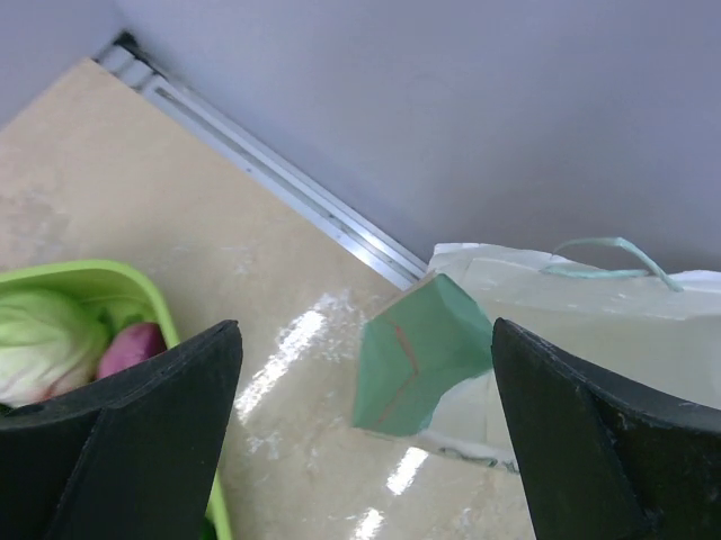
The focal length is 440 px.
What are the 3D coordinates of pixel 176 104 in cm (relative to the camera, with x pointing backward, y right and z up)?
(-51.3, -22.6, 20.2)

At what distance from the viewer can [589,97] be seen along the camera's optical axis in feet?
0.729

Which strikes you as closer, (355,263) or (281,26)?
(281,26)

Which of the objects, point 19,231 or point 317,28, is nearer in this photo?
point 317,28

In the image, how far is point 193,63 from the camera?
1.580 ft

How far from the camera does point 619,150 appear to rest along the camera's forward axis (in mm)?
236

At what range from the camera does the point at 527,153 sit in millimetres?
281

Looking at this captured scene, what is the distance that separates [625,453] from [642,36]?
0.188m

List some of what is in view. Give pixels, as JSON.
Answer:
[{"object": "pale paper bag", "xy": [586, 326]}]

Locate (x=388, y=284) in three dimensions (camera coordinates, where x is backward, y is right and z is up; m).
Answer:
(-0.477, 0.020, -0.008)

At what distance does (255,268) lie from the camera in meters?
0.462

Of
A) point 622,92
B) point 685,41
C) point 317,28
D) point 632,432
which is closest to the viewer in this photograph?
point 632,432

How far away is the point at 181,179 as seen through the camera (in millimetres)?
473

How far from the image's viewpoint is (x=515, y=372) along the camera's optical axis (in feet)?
0.408

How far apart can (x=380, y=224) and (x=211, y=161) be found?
198 mm

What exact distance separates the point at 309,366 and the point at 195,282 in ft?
0.471

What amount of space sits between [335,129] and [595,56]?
0.815 ft

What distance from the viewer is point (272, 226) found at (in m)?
0.474
